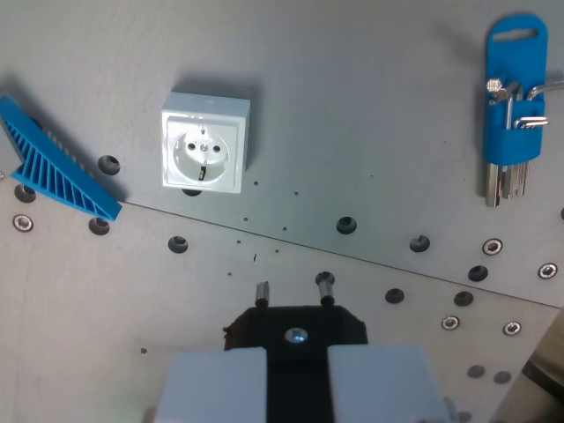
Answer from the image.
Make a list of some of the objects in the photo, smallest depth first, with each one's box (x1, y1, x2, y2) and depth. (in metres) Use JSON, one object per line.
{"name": "white power socket", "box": [161, 93, 250, 193], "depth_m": 0.399}
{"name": "blue plastic part", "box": [484, 14, 548, 166], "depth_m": 0.407}
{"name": "blue hex key set", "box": [484, 14, 564, 207], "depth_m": 0.410}
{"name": "blue plastic part", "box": [0, 96, 122, 221], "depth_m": 0.426}

